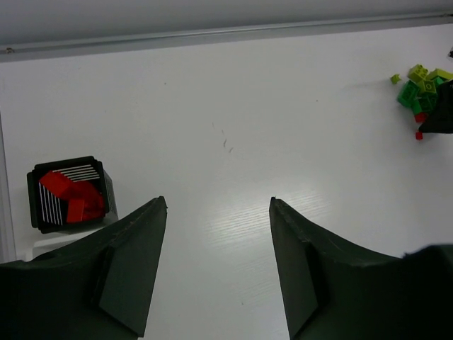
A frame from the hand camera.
The side offset from the fingertips to the black bin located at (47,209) works out to 228 mm to the left.
The black bin has a depth from the camera of 357 mm.
